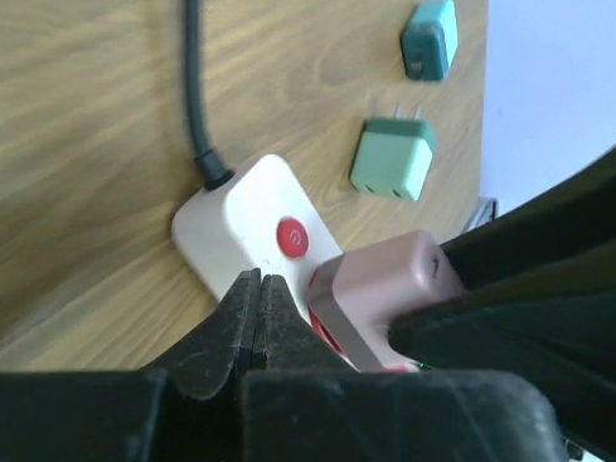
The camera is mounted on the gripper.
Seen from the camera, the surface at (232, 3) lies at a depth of 19.2 cm.
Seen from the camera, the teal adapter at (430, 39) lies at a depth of 33.4 cm.
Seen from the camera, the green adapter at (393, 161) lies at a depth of 29.6 cm.
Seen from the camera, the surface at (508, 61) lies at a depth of 57.8 cm.
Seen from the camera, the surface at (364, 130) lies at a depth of 31.6 cm.
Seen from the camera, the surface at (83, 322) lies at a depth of 15.7 cm.
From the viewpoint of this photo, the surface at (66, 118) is 14.0 cm away.
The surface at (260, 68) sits 21.4 cm from the camera.
